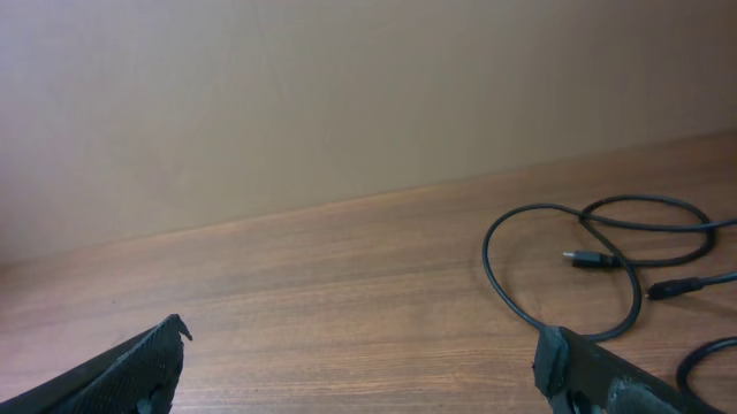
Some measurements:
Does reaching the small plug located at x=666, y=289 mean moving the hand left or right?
My answer: right.
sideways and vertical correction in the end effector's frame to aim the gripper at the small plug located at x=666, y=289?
Go 246 mm to the right and 117 mm down.
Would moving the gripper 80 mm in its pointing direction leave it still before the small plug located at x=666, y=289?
yes
